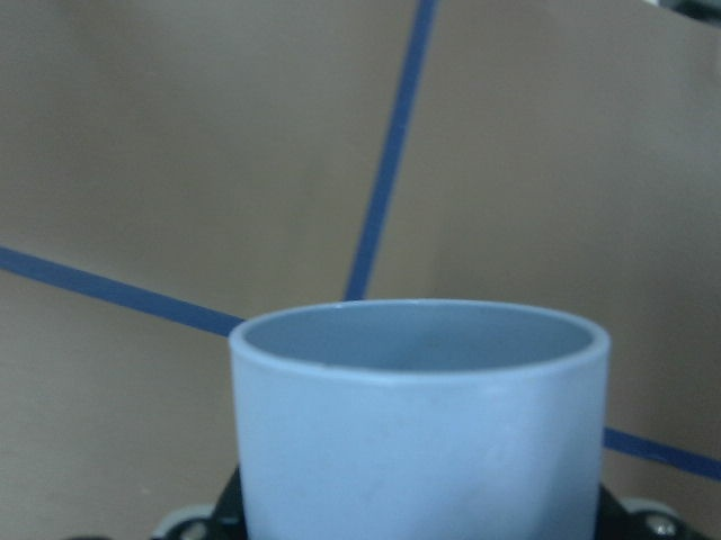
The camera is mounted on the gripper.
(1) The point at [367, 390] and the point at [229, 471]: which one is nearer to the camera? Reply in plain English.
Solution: It's the point at [367, 390].
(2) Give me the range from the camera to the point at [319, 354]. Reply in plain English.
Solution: That's 157 millimetres.
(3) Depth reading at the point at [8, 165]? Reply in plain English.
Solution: 237 millimetres, roughly.
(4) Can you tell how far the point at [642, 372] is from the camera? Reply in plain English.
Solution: Its depth is about 270 millimetres.
